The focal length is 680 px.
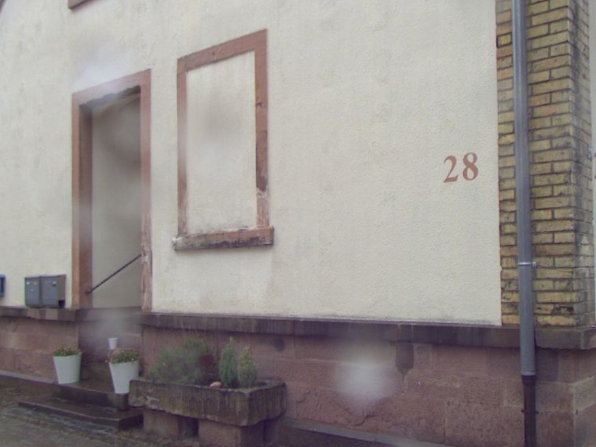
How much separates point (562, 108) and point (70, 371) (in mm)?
6341

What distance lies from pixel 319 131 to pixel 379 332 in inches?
73.6

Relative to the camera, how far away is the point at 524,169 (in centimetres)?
489

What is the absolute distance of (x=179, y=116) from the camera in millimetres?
7494

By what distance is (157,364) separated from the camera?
658cm

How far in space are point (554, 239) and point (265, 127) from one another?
3.00 metres

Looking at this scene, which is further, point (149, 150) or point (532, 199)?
point (149, 150)

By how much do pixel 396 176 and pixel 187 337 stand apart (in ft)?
8.74

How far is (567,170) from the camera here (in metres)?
4.79

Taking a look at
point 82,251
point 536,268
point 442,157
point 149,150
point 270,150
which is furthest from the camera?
point 82,251

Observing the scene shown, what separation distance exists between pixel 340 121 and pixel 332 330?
1.80 meters

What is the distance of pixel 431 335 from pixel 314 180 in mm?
1810

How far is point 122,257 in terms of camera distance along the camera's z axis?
363 inches

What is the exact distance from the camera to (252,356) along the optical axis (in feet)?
21.5

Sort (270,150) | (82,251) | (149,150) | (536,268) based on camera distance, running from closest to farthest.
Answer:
(536,268), (270,150), (149,150), (82,251)

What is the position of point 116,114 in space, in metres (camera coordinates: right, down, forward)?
(-2.50, -1.44, 9.31)

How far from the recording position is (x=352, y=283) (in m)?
5.93

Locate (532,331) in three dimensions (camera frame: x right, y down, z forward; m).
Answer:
(1.64, 0.73, 4.76)

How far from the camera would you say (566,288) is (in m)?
4.74

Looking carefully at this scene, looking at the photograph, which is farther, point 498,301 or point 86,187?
point 86,187

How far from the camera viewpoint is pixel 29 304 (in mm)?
9274

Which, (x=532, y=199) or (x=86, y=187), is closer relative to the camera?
(x=532, y=199)

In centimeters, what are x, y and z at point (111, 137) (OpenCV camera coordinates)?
(-255, -112, 924)
